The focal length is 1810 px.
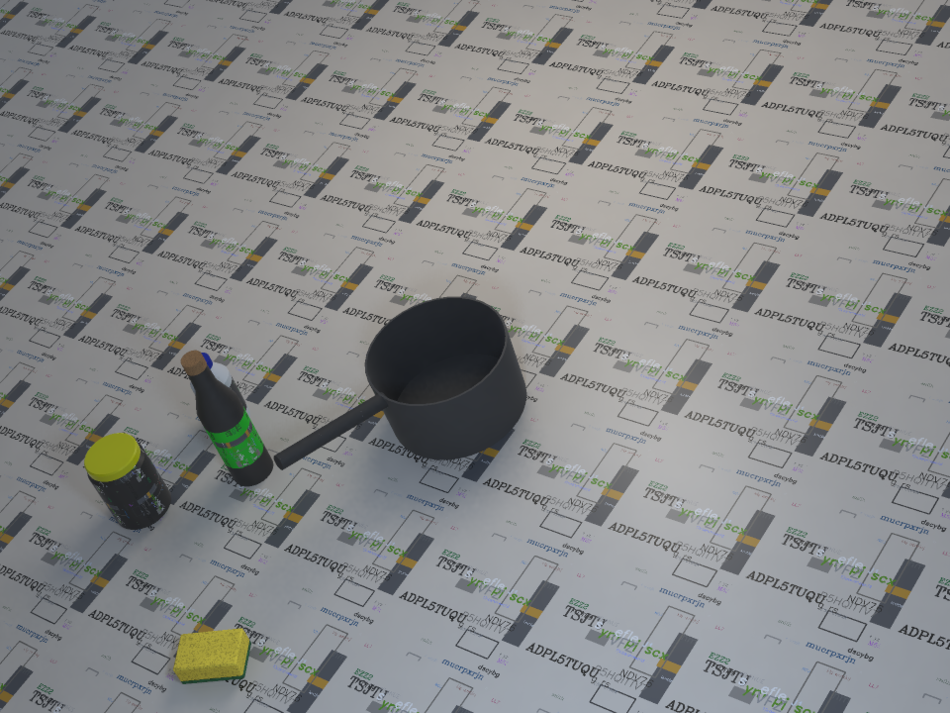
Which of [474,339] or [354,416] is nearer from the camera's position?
[354,416]

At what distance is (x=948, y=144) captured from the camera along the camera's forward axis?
8.521 feet

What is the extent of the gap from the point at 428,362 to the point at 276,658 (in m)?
0.500

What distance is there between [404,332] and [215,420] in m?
0.293

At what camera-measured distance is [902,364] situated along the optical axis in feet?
7.669

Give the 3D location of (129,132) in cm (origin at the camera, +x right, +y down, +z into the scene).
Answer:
(-61.0, -39.6, 318.8)

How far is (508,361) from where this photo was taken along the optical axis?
7.878ft

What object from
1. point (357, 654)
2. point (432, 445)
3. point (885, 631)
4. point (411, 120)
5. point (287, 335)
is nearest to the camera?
point (885, 631)

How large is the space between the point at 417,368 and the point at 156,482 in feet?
1.296

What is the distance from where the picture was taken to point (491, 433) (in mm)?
2422

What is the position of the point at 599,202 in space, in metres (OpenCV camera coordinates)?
(0.187, -0.231, 2.717)

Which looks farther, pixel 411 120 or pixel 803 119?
pixel 411 120

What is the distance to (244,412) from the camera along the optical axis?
8.027 ft

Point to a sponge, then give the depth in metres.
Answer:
[212, 656], 2.274 metres

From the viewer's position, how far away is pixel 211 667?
226.5 cm

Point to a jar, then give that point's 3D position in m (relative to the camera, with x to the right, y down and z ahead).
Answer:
[127,481], at (-0.469, 0.169, 2.437)

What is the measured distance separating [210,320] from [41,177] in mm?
586

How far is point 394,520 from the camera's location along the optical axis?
239.2cm

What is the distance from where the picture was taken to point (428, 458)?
96.46 inches
